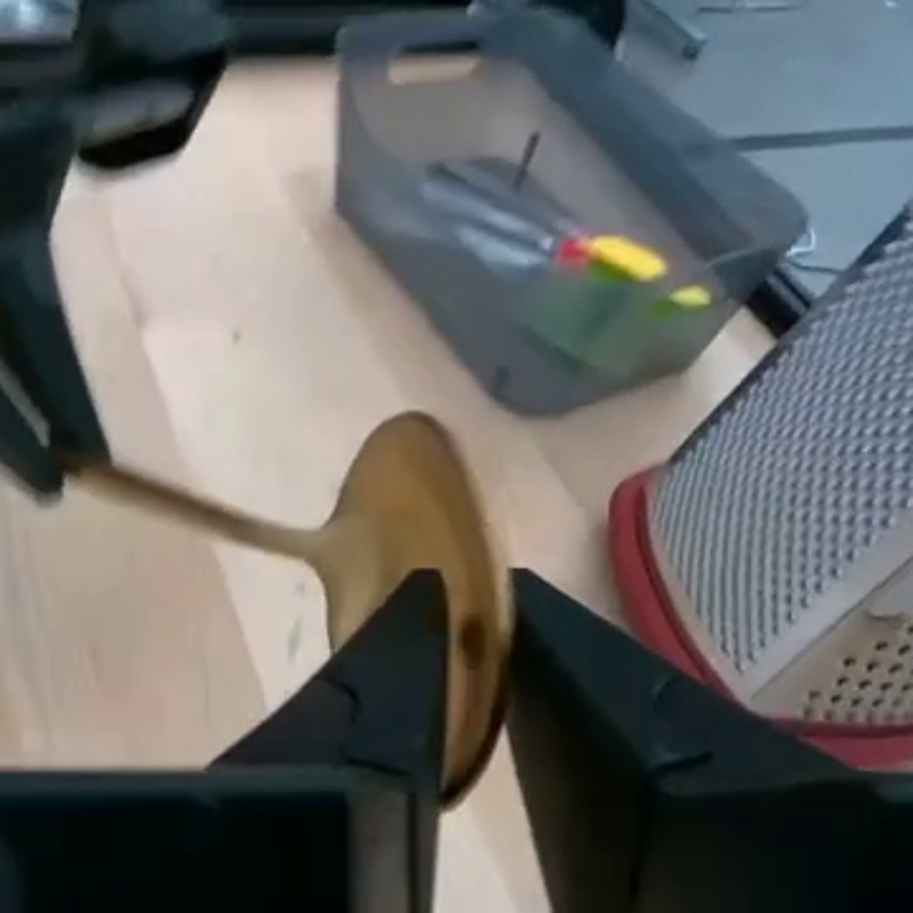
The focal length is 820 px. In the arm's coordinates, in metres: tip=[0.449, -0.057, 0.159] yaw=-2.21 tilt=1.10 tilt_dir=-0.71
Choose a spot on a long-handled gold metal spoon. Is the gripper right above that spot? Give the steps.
Long-handled gold metal spoon: at (404, 528)
Going straight down, the gripper lands at: (468, 600)
Offset right in the picture ~ -0.007 m
Offset up in the picture ~ 0.018 m
Picture right, in the arm's axes = (cos(yaw), sin(yaw)) = (cos(-2.21), sin(-2.21)) = (-0.597, -0.803)
Picture up, in the arm's axes = (-sin(yaw), cos(yaw)) = (0.803, -0.597)
Move = offset right * picture right + offset up * picture up = -0.007 * (-0.597, -0.803) + 0.018 * (0.803, -0.597) = (0.019, -0.005) m
Target = tip + move = (0.449, -0.057) + (0.019, -0.005) = (0.468, -0.062) m
Distance to move = sqrt(0.019**2 + (-0.005)**2) = 0.01965 m
Lined up (within 0.02 m)? 0.01965 < 0.02, so yes
